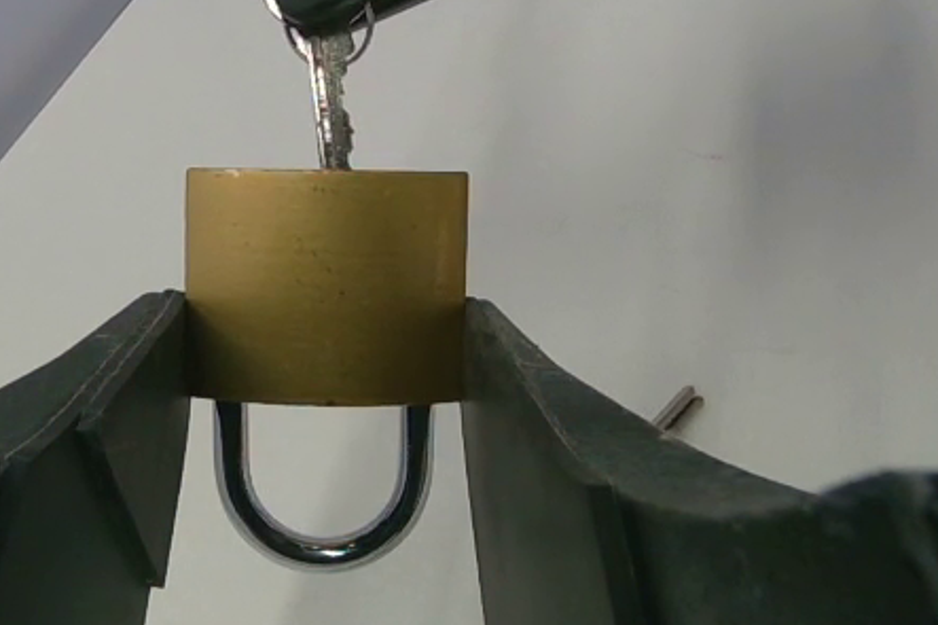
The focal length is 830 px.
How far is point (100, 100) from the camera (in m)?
0.613
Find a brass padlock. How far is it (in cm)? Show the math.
Pixel: (327, 276)
Edges: (187, 288), (464, 288)
Size in the image = 464 - 187 = 277 px
Actual size ≈ 4.7 cm
Distance from the camera = focal length * actual size / size in the image = 830 * 4.7 / 277 = 14.1 cm
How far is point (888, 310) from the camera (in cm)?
26.5
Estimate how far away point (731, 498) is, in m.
0.062
